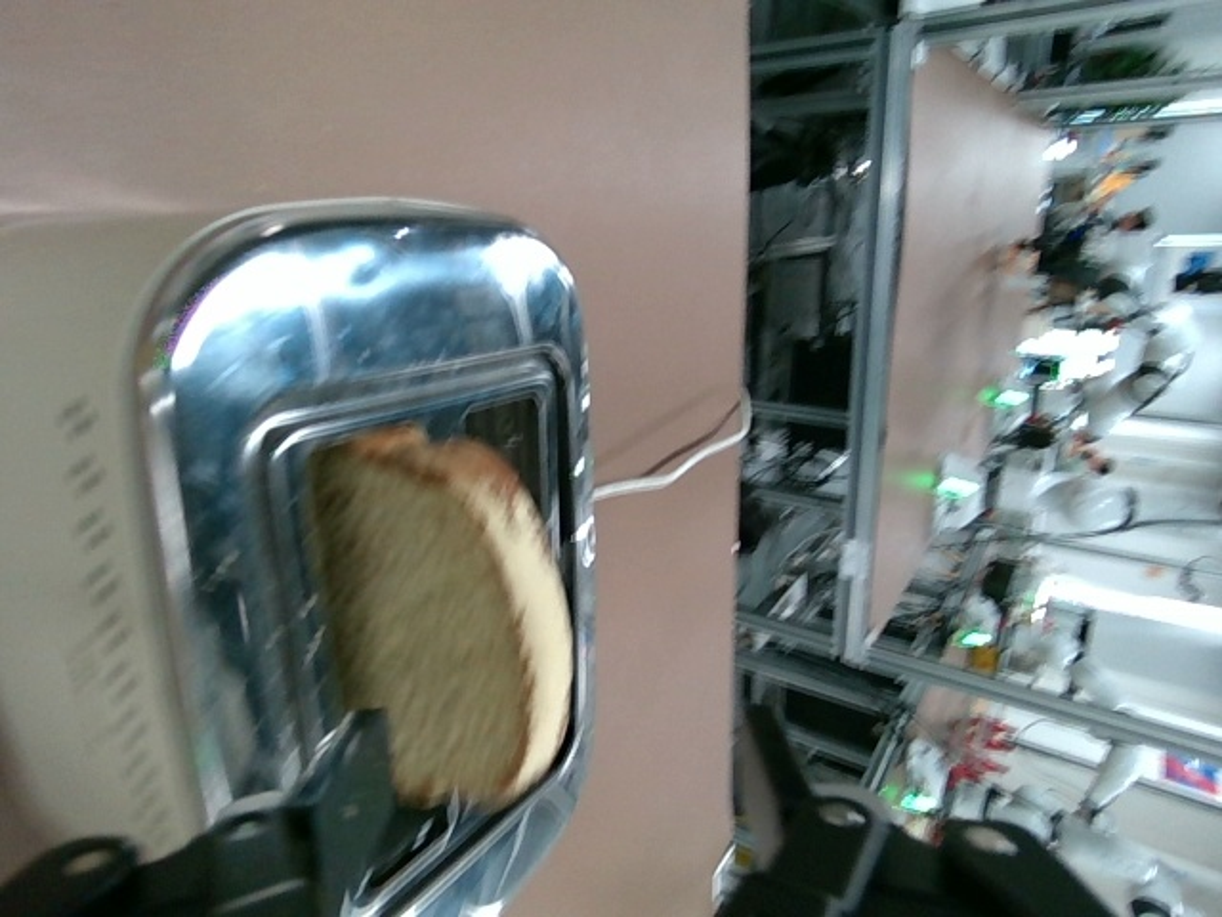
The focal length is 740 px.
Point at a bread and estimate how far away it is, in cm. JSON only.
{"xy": [440, 631], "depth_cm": 19.2}
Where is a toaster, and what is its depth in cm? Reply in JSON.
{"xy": [363, 306], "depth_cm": 18.0}
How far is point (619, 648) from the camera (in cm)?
67.4
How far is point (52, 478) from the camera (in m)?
0.179
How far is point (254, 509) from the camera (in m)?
0.167
